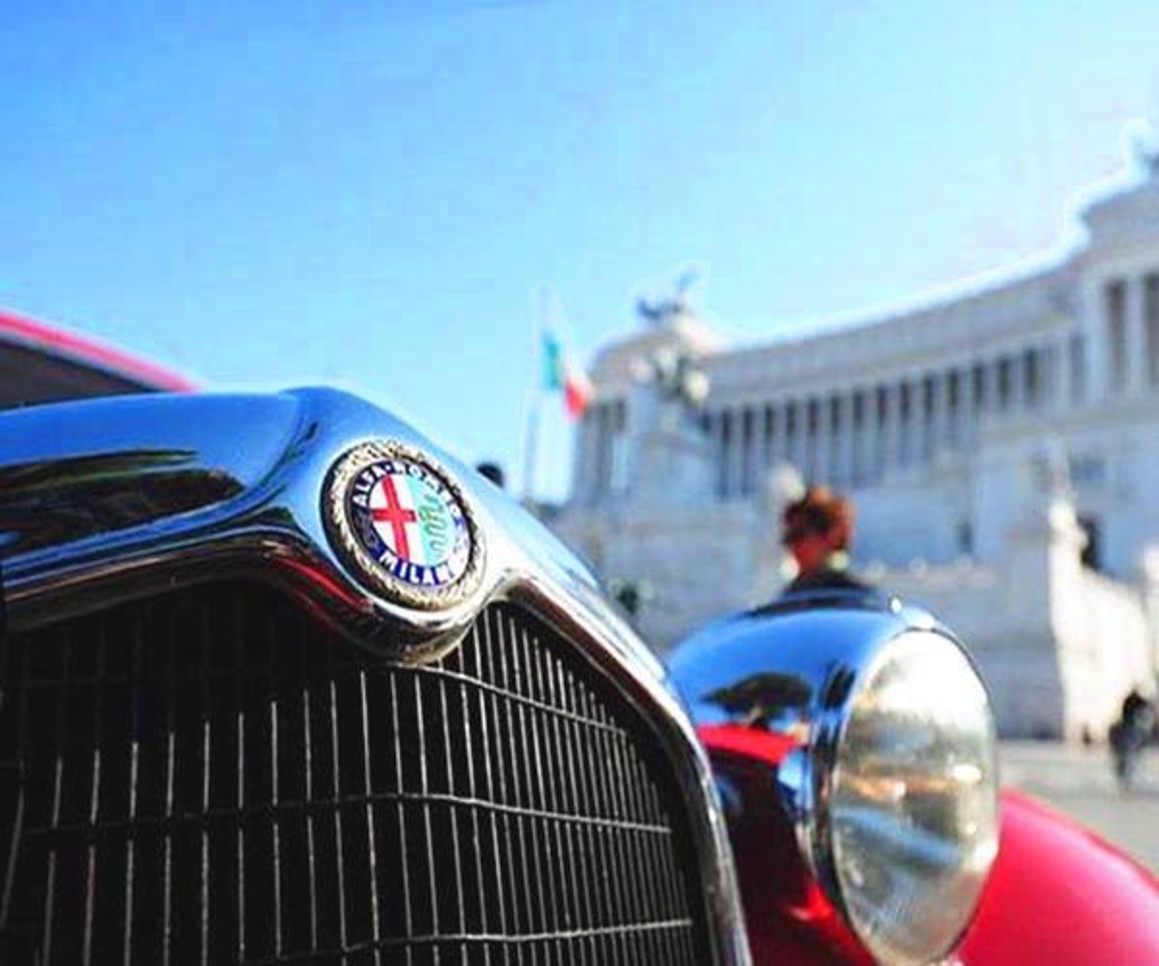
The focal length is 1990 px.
What's the camera depth reading for the chrome headlight at 906,796? Answer in a sentence.
The distance from the camera to the chrome headlight at 906,796 comes out to 1.31 metres.
